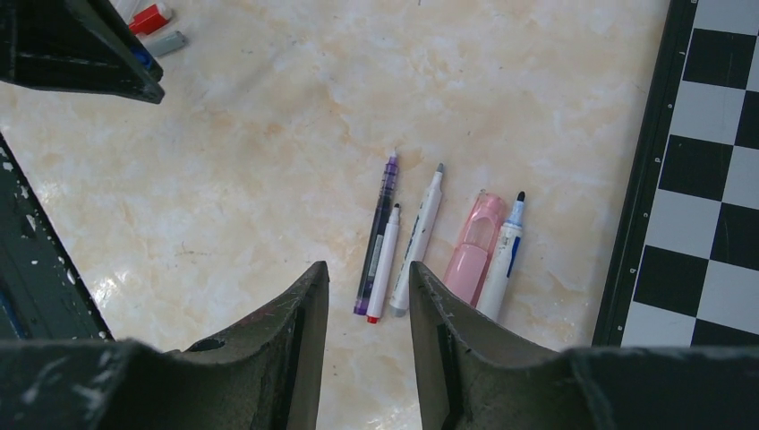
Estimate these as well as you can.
Operator: Would moving the gripper 4.7 centimeters in its pointing direction leave it still before the highlighter? Write 1 for yes and 0 for no.
Robot: 1
Operator: Sideways move to line up with the highlighter, please.
Robot: 6.7 centimeters to the right
Operator: Robot self-check: advance 15 centimeters in gripper direction; still short of the white marker near (x=433, y=194)? Write 1 for yes and 0 for no.
Robot: 0
Operator: Forward distance along the gripper's axis, fingertips to the red pen cap near (x=143, y=20)?
Robot: 26.0 centimeters
Operator: Is the chessboard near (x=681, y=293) beyond where the jaws end up after a 5 centimeters advance along their pointing direction? Write 1 for yes and 0 for no.
Robot: 0
Operator: does the gripper's pointing line pass within 4.7 centimeters of the white marker near (x=433, y=194)
Write 1 for yes and 0 for no.
Robot: 0
